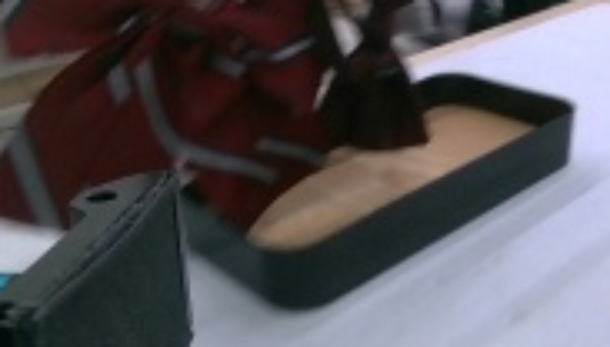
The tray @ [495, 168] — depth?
Around 33.2cm

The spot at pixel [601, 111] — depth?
Around 43.2cm

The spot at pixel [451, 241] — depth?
Around 31.9cm

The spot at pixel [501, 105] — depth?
Around 41.2cm

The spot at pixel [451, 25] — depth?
Around 245.1cm

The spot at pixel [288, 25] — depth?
Around 28.2cm

